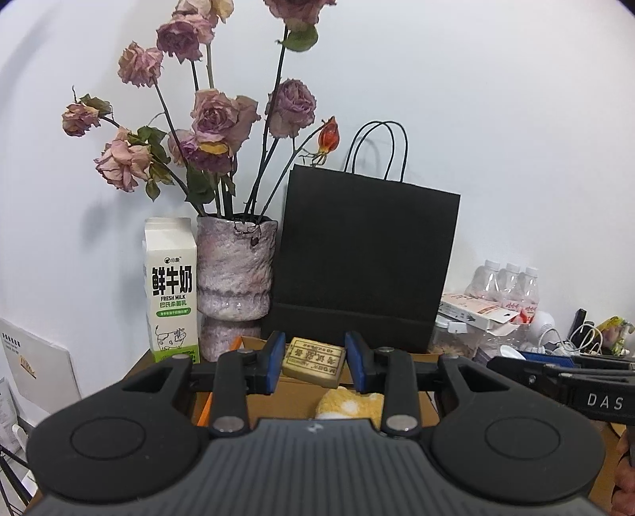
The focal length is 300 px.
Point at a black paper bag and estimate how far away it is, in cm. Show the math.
Location: (362, 253)
Edges: (276, 249), (444, 280)
Size in pixels = sqrt((444 - 276)^2 + (280 - 249)^2) = 171 px
Actual size ≈ 25.3 cm
Distance from the camera = focal length * actual size / size in pixels = 300 * 25.3 / 171 = 44.4 cm
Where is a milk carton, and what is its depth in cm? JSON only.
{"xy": [168, 242], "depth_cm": 36.4}
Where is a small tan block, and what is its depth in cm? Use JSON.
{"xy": [309, 361], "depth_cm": 14.2}
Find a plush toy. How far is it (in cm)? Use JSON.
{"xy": [340, 403], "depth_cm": 32.0}
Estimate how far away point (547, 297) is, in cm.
56.7
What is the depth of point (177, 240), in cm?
37.3
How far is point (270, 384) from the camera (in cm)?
9.8
